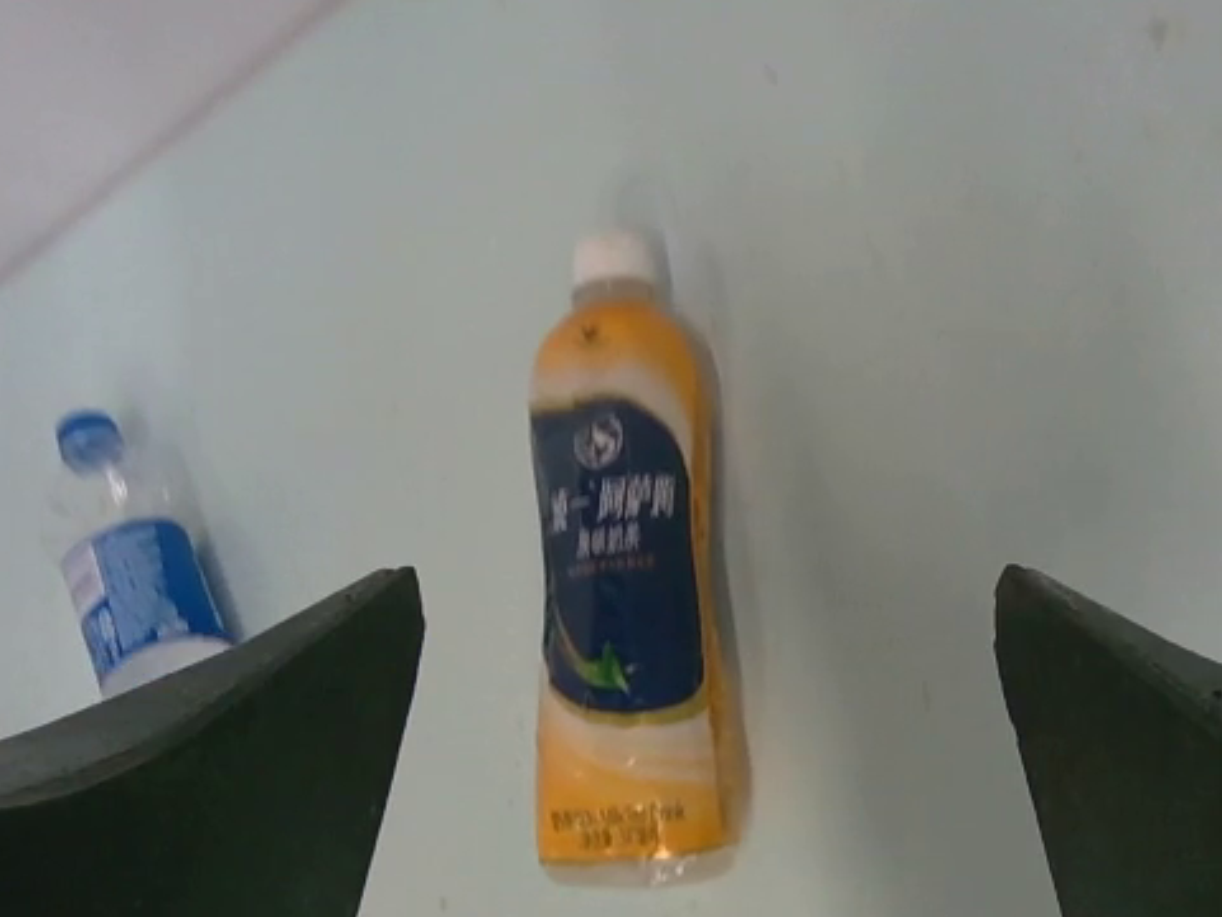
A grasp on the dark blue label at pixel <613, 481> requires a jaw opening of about 4.9 centimetres.
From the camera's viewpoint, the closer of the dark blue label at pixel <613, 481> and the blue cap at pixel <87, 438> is the dark blue label.
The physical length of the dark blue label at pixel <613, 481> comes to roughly 10.0 centimetres.
